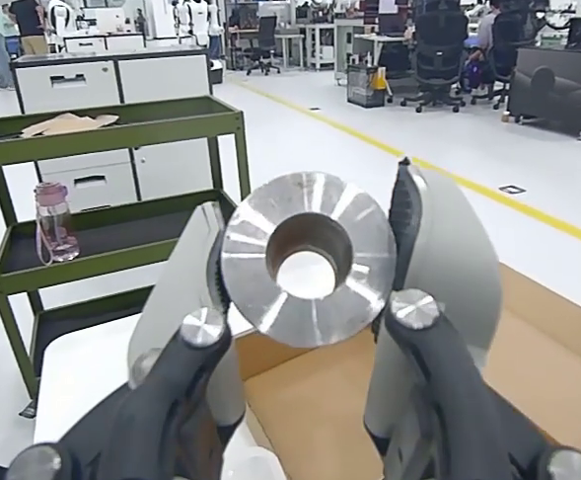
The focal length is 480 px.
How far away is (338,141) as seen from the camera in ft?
12.128

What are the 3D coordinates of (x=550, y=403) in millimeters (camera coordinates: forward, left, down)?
(442, -248, 158)

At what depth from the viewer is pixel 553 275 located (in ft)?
5.706

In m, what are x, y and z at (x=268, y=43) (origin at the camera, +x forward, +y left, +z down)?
(6.357, 0.349, -2.695)

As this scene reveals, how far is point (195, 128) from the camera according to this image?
47.25 inches

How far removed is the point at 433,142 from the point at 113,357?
3.180m

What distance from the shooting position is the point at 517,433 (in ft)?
0.251

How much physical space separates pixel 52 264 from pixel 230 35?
18.570ft

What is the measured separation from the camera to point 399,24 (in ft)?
15.962

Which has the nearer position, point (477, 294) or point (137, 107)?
point (477, 294)

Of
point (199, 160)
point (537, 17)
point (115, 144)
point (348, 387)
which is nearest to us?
point (348, 387)

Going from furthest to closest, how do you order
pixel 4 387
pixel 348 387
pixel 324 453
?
pixel 4 387, pixel 348 387, pixel 324 453

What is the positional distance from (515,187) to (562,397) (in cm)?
234.9

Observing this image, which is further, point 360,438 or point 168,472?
point 360,438

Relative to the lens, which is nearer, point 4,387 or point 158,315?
point 158,315

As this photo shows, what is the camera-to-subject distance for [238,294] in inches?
4.16

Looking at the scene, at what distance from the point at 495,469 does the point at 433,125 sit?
4.143m

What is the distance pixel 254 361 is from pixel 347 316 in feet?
1.653

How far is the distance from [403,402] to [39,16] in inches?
240.78

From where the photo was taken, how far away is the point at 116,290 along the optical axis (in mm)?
2040

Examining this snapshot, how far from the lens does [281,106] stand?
5.009 m

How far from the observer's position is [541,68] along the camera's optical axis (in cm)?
343.3

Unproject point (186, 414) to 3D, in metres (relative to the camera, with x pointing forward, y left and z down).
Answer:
(0.081, 0.018, 0.029)
